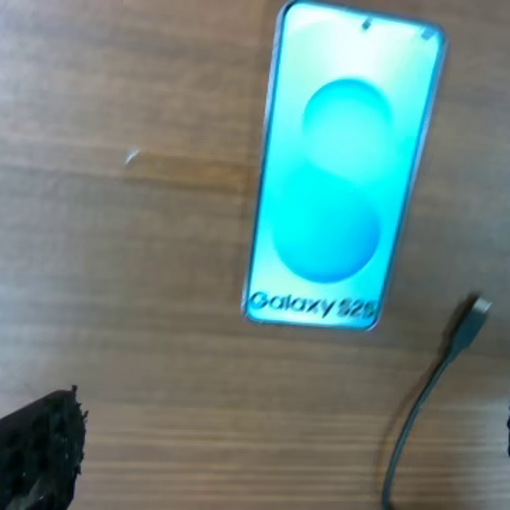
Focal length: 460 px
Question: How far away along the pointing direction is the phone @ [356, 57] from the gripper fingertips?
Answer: Looks like 5.4in.

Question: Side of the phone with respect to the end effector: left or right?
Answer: Going by the photo, right.

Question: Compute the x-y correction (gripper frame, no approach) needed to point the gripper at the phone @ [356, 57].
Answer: It's 0.9in to the right and 2.5in up.

